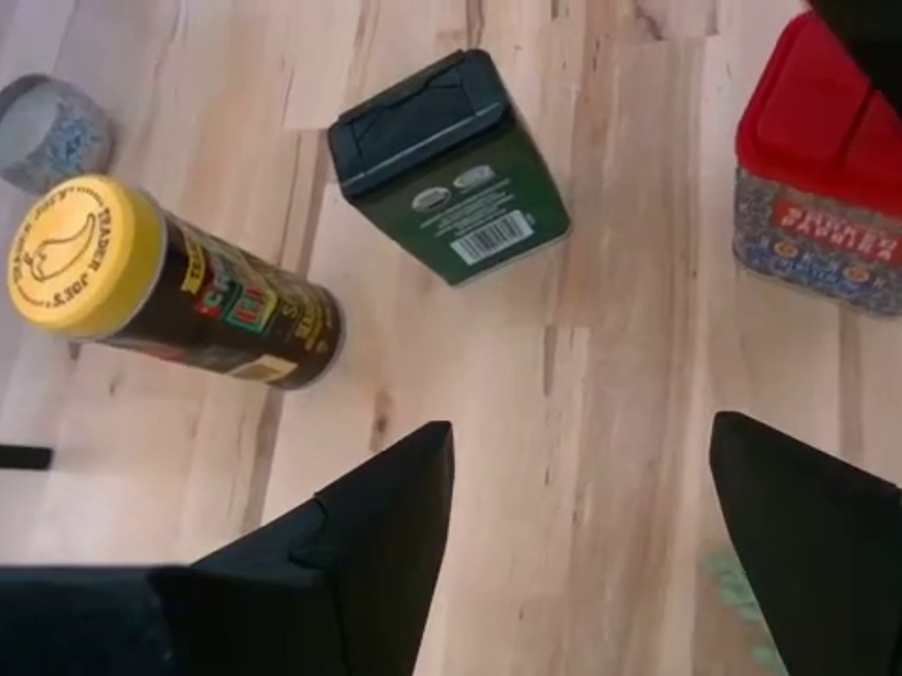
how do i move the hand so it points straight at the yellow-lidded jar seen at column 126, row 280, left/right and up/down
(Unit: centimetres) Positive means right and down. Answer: (-12.3, -1.4)
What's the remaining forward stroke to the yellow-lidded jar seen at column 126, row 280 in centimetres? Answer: 7.0
